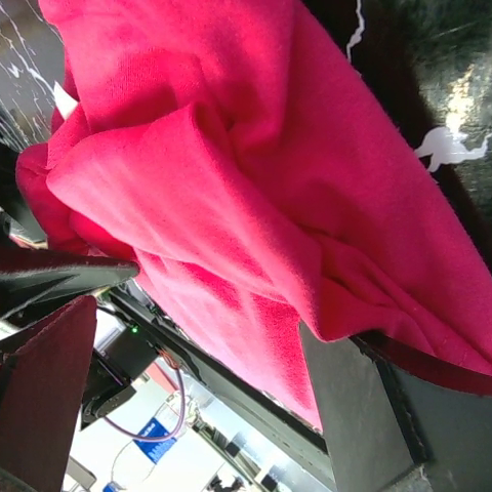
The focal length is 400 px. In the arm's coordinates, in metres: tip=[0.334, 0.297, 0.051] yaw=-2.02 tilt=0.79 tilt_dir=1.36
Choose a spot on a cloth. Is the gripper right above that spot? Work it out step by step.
Cloth: pixel (223, 156)
Where the gripper would land: (266, 234)
Error right in the image ≈ -0.003 m
Error up in the image ≈ 0.064 m
Image right, in the arm's axes = (cos(yaw), sin(yaw)) = (cos(-2.02), sin(-2.02)) = (-0.434, -0.901)
Image up, in the arm's axes = (-sin(yaw), cos(yaw)) = (0.901, -0.434)
Move = error right × image right + error up × image up = -0.003 × (-0.434, -0.901) + 0.064 × (0.901, -0.434) = (0.059, -0.025) m
New position = tip + move = (0.334, 0.297) + (0.059, -0.025) = (0.393, 0.272) m
Distance to move = √(0.059² + (-0.025)²) = 0.064 m
Lined up (within 0.02 m)? 0.064 ≥ 0.02, so no
